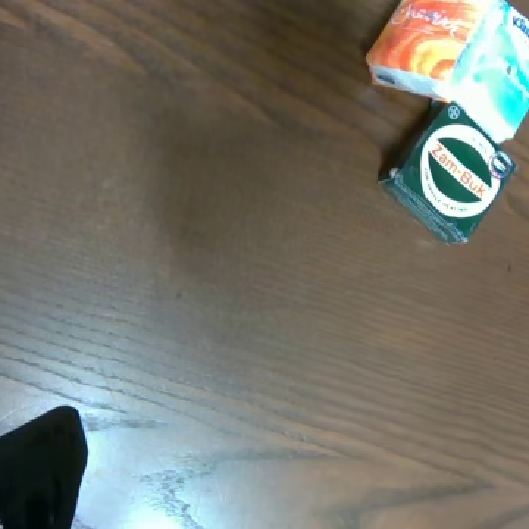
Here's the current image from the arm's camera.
Q1. Exceeds 0.03 meters in width: the packet at (447, 181)? True or false?
A1. true

Q2. How far from the camera would you say the packet at (447, 181) is (meters)? Roughly is fine.
A2. 0.28 meters

